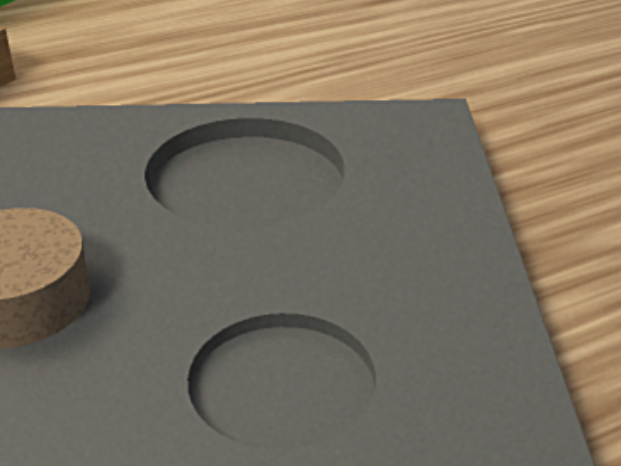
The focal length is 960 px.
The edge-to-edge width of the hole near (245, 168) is 5.5 cm.
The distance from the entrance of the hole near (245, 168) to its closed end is 0.7 cm.
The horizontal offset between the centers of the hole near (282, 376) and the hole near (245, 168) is 8.0 cm.
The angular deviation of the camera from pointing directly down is 53 deg.
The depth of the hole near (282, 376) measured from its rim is 0.4 cm.
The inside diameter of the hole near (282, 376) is 3.9 cm.
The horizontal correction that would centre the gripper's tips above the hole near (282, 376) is 7.3 cm.
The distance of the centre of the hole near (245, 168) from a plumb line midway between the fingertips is 15.3 cm.
